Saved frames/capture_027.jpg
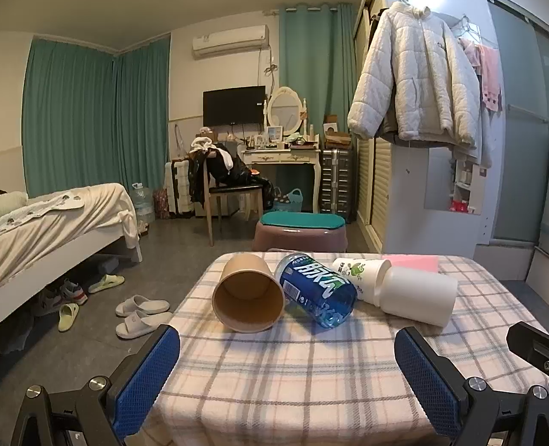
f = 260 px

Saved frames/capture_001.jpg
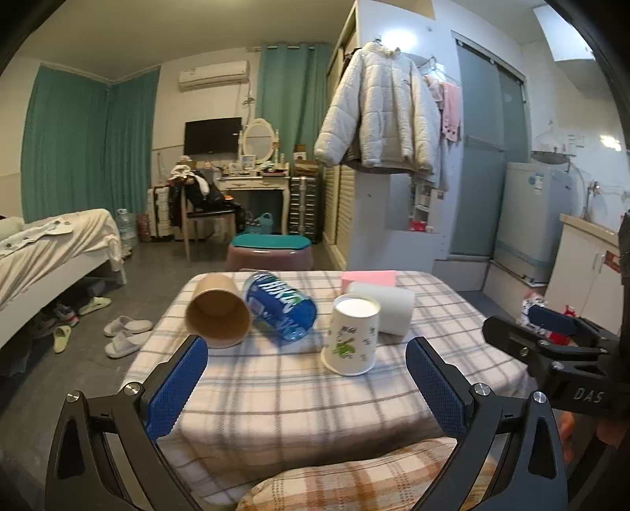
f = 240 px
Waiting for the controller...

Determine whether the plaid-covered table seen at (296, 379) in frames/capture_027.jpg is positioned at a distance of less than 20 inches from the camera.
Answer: Yep
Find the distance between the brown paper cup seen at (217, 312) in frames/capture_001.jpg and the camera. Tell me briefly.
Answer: 14.2 inches.
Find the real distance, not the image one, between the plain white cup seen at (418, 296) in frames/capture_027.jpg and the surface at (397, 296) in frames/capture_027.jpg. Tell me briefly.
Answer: My estimate is 1.1 inches.
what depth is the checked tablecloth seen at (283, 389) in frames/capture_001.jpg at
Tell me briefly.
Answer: I'd say 9.7 inches.
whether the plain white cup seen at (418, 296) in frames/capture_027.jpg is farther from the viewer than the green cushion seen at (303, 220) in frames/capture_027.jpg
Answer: Nope
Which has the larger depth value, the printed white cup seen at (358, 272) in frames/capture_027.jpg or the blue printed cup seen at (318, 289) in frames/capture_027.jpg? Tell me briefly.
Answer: That's the printed white cup.
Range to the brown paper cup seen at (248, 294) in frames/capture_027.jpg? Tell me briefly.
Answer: It's about 15.0 inches away.
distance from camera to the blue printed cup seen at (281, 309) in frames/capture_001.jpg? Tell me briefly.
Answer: 12.0 inches or so.
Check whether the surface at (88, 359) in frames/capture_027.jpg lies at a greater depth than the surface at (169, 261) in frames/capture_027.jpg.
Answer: Nope
